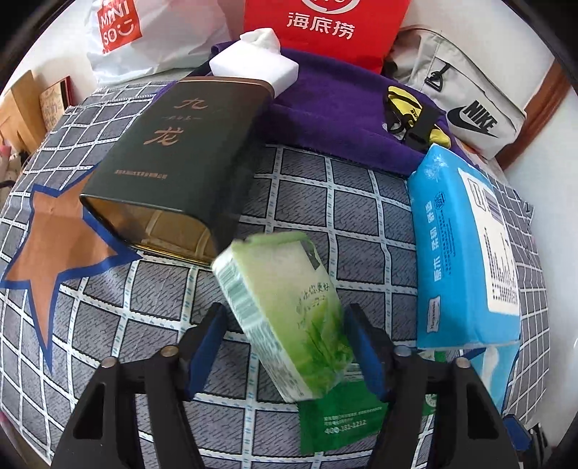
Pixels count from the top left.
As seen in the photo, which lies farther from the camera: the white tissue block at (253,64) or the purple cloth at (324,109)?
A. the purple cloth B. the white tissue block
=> A. the purple cloth
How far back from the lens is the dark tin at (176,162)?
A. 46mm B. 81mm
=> B. 81mm
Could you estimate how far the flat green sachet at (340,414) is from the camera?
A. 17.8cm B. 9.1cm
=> B. 9.1cm
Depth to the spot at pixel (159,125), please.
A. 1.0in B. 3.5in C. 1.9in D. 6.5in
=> B. 3.5in
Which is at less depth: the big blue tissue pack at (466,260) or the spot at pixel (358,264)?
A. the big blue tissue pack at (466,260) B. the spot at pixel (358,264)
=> A. the big blue tissue pack at (466,260)
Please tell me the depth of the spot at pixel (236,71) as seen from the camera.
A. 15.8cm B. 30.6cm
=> A. 15.8cm
